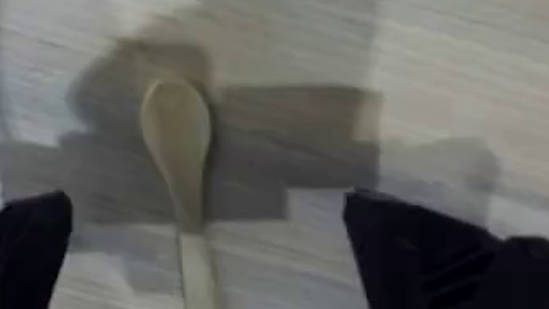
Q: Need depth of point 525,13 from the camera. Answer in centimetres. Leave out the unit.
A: 21.5
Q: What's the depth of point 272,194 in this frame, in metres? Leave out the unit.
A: 0.233
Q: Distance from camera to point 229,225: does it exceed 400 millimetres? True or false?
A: false
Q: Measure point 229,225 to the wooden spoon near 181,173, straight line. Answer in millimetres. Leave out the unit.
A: 31
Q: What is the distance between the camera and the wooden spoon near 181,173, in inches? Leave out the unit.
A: 8.8
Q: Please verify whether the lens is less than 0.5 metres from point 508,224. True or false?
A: true
